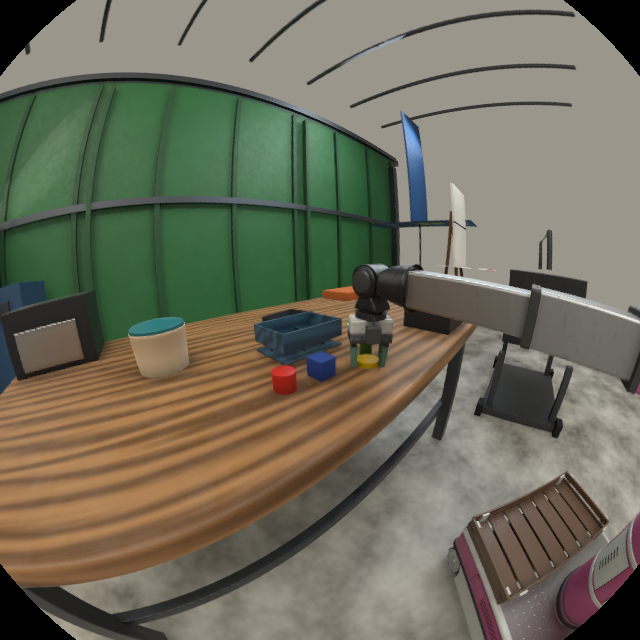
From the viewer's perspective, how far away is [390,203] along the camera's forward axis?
4383 mm

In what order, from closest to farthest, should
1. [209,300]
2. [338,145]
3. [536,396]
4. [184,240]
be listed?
[536,396]
[184,240]
[209,300]
[338,145]

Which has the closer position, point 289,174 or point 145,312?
point 145,312

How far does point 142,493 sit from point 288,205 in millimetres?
3086

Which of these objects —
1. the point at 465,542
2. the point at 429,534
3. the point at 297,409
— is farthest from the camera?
the point at 429,534

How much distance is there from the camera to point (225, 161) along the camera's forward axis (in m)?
2.166

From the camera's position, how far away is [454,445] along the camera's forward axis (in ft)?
3.765

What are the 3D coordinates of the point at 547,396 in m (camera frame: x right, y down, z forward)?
(1.842, 0.620, 1.276)

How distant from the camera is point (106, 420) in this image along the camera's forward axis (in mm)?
297

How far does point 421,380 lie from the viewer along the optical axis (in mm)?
480

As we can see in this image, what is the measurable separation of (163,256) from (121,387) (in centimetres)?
203.4

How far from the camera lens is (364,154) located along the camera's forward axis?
3.722 metres

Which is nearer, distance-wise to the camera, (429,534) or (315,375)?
(315,375)

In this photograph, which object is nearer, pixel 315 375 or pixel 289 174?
pixel 315 375

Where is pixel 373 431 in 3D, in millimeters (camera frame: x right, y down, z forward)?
(88, 183, 363)

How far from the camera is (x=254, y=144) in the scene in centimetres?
233.8

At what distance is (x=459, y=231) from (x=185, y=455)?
3014mm

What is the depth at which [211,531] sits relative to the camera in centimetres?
17.2

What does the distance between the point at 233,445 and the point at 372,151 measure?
5.109 meters

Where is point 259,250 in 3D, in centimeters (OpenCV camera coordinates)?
(-71.4, -82.0, 272.1)

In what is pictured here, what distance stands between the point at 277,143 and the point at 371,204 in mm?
2076

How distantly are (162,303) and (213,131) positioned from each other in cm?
198.2

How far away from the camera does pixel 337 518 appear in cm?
59.4
